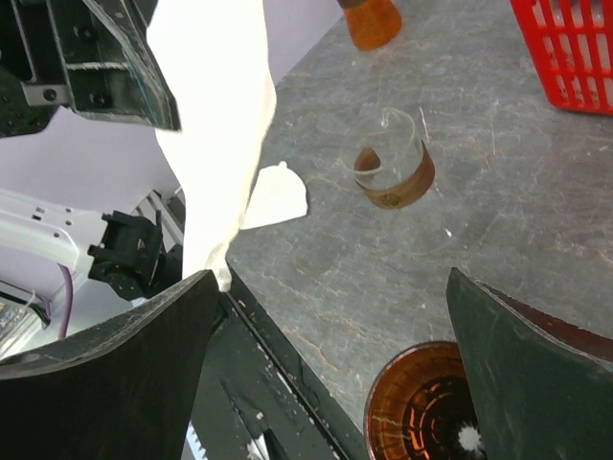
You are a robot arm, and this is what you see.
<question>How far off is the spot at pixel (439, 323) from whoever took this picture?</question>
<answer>14.9 inches, roughly.</answer>
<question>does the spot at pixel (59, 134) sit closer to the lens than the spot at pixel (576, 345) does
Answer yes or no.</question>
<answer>no</answer>
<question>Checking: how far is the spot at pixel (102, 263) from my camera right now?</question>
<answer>Around 19.0 inches.</answer>
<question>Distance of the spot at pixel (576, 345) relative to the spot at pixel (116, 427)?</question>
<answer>Somewhere around 3.6 inches.</answer>
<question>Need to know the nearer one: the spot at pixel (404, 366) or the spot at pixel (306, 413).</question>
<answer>The spot at pixel (404, 366) is nearer the lens.</answer>
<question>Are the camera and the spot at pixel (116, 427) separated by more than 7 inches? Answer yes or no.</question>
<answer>no</answer>
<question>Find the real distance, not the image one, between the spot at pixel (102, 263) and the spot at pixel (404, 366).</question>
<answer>About 14.1 inches, straight-line.</answer>
